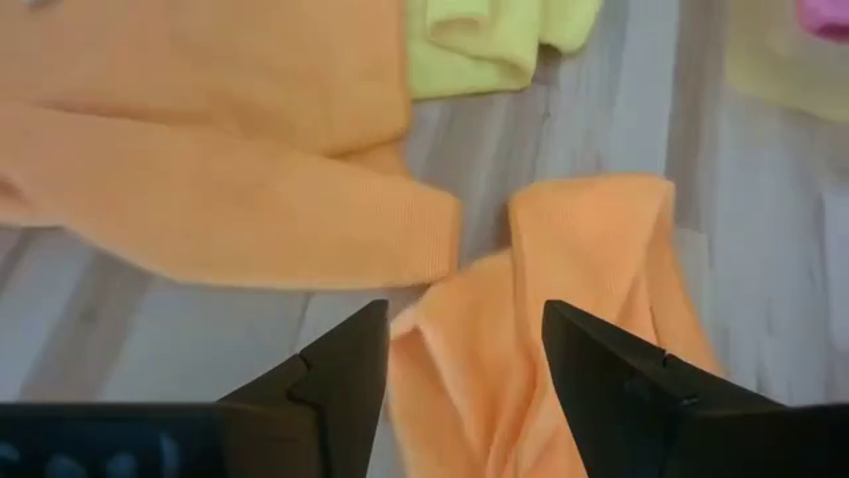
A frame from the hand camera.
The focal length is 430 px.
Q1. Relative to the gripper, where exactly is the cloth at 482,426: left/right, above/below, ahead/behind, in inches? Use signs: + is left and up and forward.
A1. -0.8, -4.8, 3.6

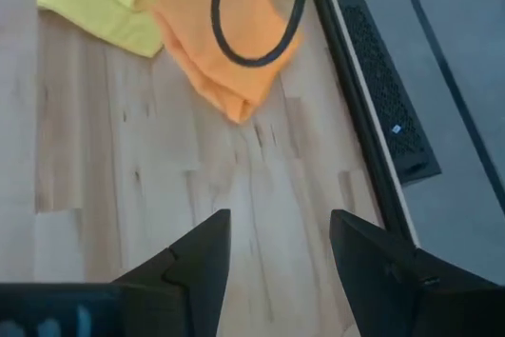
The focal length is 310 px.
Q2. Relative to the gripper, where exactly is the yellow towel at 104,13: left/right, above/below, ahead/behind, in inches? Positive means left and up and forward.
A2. 8.1, 4.1, 13.9

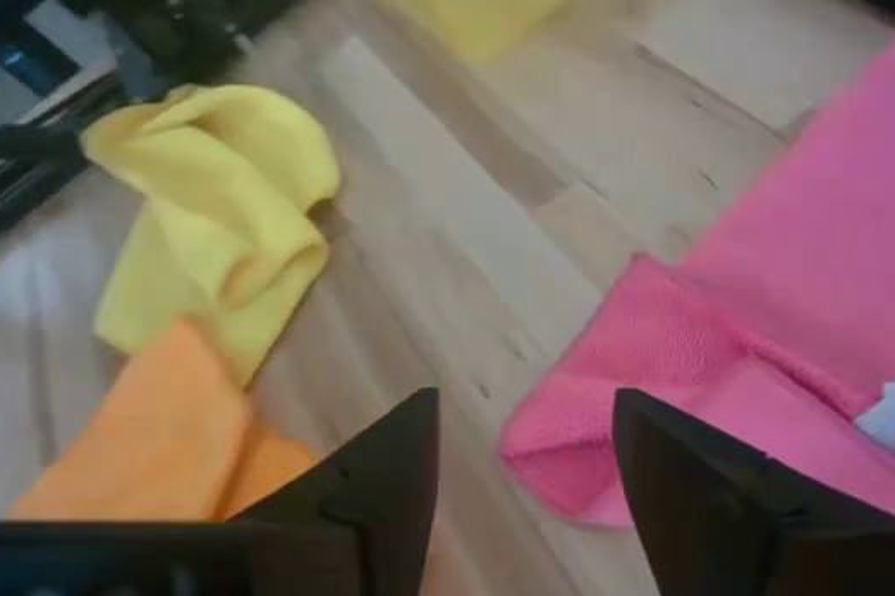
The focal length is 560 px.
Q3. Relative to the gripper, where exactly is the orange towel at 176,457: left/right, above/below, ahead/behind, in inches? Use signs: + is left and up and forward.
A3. 7.6, -5.7, 7.4

